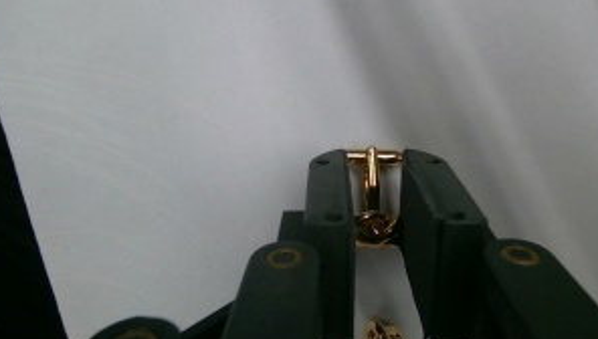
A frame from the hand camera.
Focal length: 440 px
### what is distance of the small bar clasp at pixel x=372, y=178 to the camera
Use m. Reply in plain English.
Seen from the camera, the small bar clasp at pixel x=372, y=178 lies at a depth of 0.092 m.

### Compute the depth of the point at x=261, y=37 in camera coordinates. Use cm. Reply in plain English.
From the viewpoint of this photo, the point at x=261, y=37 is 12.1 cm away.

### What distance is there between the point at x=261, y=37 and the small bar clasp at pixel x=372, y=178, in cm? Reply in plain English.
A straight line from the point at x=261, y=37 to the small bar clasp at pixel x=372, y=178 would be 5.5 cm long.

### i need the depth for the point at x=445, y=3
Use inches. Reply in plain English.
The point at x=445, y=3 has a depth from the camera of 4.6 in.

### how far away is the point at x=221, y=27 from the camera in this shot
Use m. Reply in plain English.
Measured from the camera, the point at x=221, y=27 is 0.123 m away.

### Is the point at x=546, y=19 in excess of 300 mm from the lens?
No.

